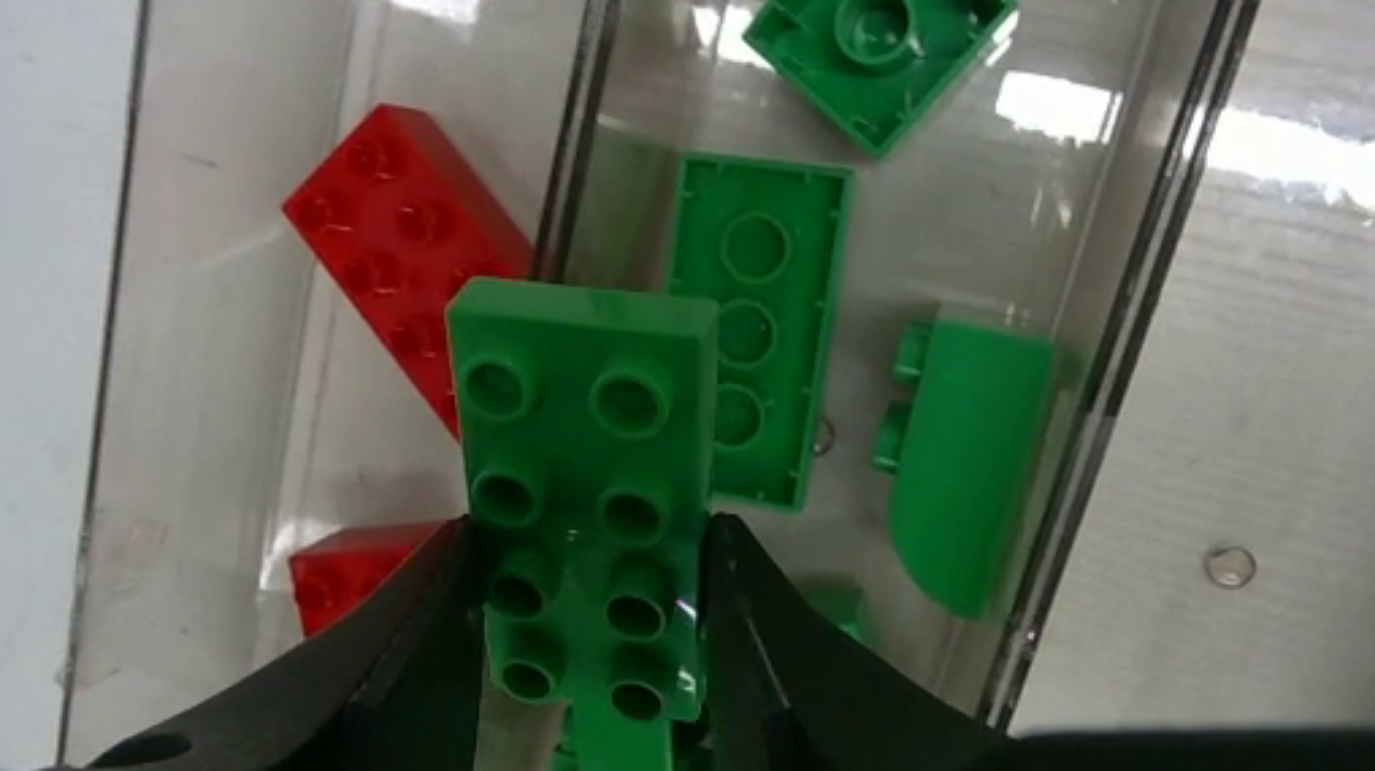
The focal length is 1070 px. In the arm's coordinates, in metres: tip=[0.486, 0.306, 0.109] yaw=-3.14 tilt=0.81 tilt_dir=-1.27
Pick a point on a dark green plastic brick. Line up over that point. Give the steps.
Dark green plastic brick: at (959, 447)
Spot straight below the gripper: (598, 540)
Error right in the picture ≈ 0.048 m
Error up in the picture ≈ 0.009 m
Picture right, in the arm's axes = (cos(yaw), sin(yaw)) = (cos(-3.14), sin(-3.14)) = (-1.000, -0.002)
Picture up, in the arm's axes = (-sin(yaw), cos(yaw)) = (0.002, -1.000)
Move = error right × picture right + error up × picture up = 0.048 × (-1.000, -0.002) + 0.009 × (0.002, -1.000) = (-0.048, -0.009) m
New position = tip + move = (0.486, 0.306) + (-0.048, -0.009) = (0.438, 0.297) m
Distance to move = √((-0.048)² + (-0.009)²) = 0.049 m
Lined up before moving (within 0.02 m)? 0.049 ≥ 0.02, so no
